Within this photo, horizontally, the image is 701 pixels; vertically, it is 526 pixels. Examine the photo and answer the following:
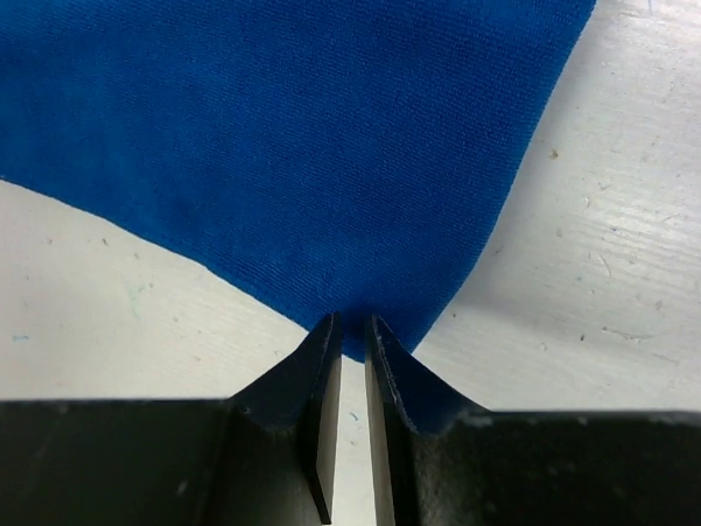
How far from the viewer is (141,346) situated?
24.6 cm

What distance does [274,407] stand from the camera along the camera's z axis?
76mm

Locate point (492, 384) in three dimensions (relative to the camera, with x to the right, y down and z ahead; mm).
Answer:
(58, 50, 185)

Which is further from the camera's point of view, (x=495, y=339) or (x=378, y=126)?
(x=495, y=339)

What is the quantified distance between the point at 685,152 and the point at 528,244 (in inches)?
2.00

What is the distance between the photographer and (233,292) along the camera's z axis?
8.19 inches

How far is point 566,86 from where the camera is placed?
0.133 m

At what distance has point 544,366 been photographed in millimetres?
175

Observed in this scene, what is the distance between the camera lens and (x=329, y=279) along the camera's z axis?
0.161 m

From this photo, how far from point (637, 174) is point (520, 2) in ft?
0.203

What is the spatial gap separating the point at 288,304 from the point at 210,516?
5.36 inches

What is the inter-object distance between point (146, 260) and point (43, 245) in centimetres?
6.5

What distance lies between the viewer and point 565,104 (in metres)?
0.135

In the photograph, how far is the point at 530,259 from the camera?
6.23 inches

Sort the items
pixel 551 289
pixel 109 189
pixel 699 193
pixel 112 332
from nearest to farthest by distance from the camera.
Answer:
pixel 699 193 → pixel 551 289 → pixel 109 189 → pixel 112 332

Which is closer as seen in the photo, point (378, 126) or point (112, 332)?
point (378, 126)

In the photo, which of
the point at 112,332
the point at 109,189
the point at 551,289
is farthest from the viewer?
the point at 112,332

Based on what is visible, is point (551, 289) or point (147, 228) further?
point (147, 228)

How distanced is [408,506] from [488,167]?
10.2 cm

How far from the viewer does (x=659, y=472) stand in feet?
0.100

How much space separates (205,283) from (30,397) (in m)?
0.198

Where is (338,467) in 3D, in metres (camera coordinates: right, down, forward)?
(-0.006, 0.107, 0.238)

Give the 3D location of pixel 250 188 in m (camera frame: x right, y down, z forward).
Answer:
(-0.035, -0.026, 0.161)
